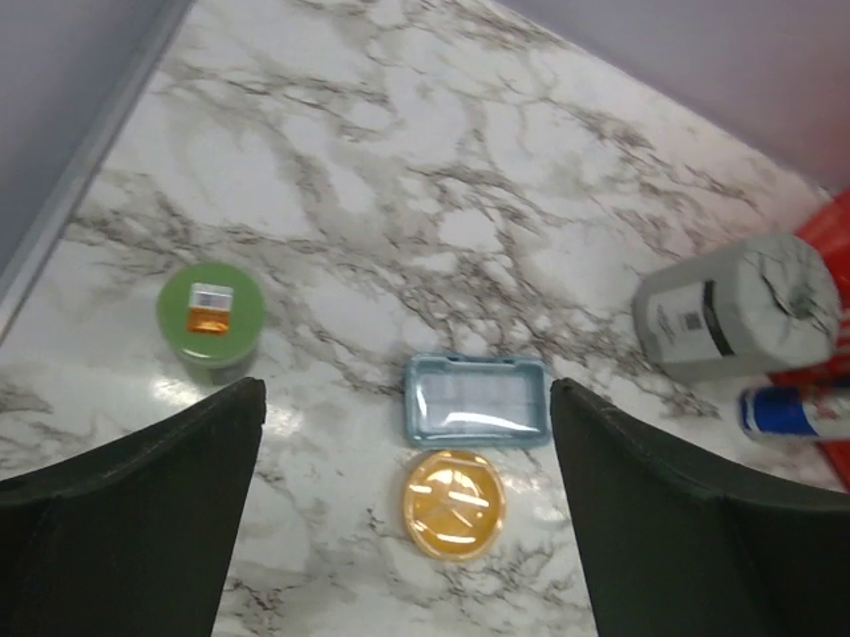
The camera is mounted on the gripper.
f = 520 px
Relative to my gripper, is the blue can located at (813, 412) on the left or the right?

The blue can located at (813, 412)? right.

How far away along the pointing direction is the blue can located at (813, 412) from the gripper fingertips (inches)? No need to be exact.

5in more.

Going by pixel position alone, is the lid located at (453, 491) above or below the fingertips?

In the picture, the lid located at (453, 491) is below the fingertips.

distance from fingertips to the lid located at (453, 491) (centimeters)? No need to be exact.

Distance is 24cm.

